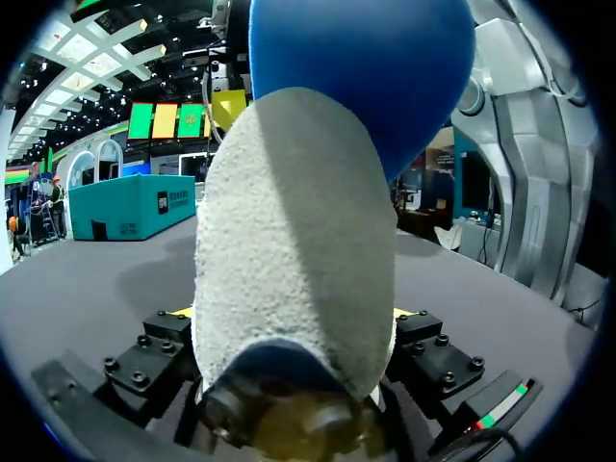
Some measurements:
**Question:** Given 200 centimetres, is the spot at (145, 161) nearer the camera than that? True or false?
**Answer:** false

**Question:** Given 49 centimetres, is the spot at (138, 206) nearer the camera than that? True or false?
**Answer:** true

**Question:** Given 910 centimetres, is the spot at (174, 101) nearer the camera than that? True or false?
**Answer:** true

**Question:** Given 2 centimetres, is the spot at (326, 355) nearer the camera than that? True or false?
**Answer:** false

**Question:** Given 8 centimetres, is the spot at (315, 385) nearer the camera than that? True or false?
**Answer:** true

**Question:** Given 3 centimetres, is the spot at (409, 344) nearer the camera than that? True or false?
**Answer:** false

